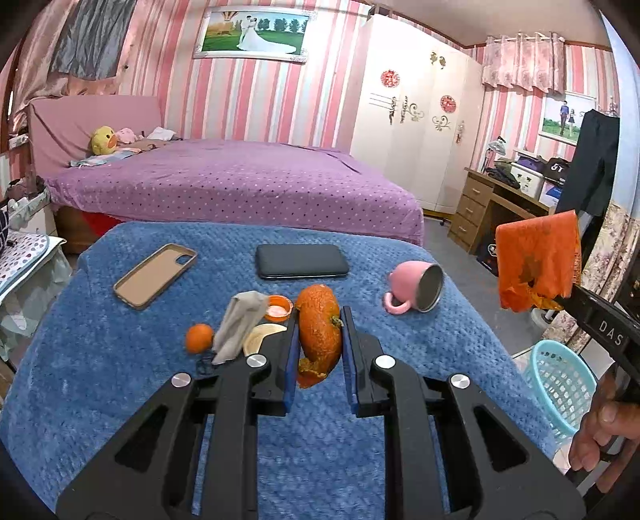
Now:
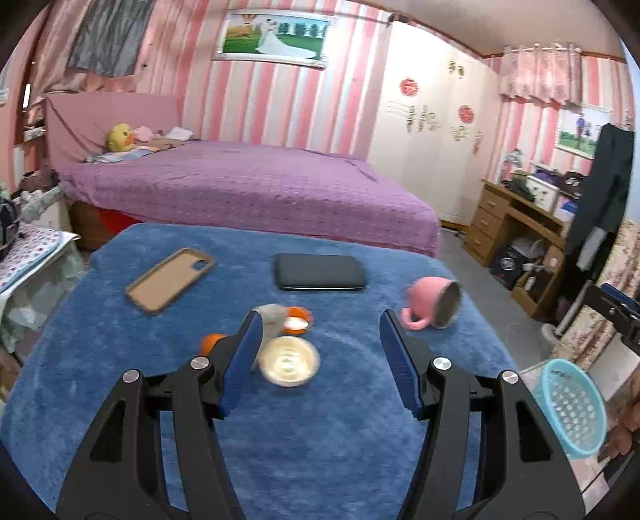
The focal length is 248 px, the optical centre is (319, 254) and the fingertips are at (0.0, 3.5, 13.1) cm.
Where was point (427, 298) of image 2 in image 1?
[409, 282]
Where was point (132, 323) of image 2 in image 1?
[120, 319]
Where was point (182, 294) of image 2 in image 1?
[167, 288]
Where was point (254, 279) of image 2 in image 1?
[238, 270]
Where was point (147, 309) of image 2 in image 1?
[134, 304]
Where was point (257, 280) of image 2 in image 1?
[240, 272]
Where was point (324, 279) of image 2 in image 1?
[306, 267]
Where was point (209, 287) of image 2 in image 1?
[194, 280]
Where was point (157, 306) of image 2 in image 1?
[143, 301]
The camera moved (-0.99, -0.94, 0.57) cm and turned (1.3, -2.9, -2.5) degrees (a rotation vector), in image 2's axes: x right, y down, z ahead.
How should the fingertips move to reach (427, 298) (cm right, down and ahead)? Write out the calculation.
Same point in image 1: (409, 282)
Lens distortion: small
Corrected for the turn = (409, 282) rotated by (-1.3, 2.9, 2.5) degrees = (422, 293)
Parallax in x = 422 - 427 = -5 px, too small to triangulate
Depth by eye ≈ 33.7 cm
Right of the camera ≈ 15.9 cm
Down from the camera ≈ 6.5 cm
From the fingertips = (right, down, depth) - fingertips = (15.9, 6.5, 33.7) - (0.0, 3.5, 13.1) = (15.9, 3.0, 20.6) cm
Between the fingers? no
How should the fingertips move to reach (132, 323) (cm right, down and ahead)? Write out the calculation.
Same point in image 1: (120, 319)
Lens distortion: too large to triangulate
Depth by eye ≈ 23.9 cm
Right of the camera ≈ -23.9 cm
Down from the camera ≈ 8.7 cm
From the fingertips = (right, down, depth) - fingertips = (-23.9, 8.7, 23.9) - (0.0, 3.5, 13.1) = (-23.9, 5.2, 10.8) cm
Between the fingers? no
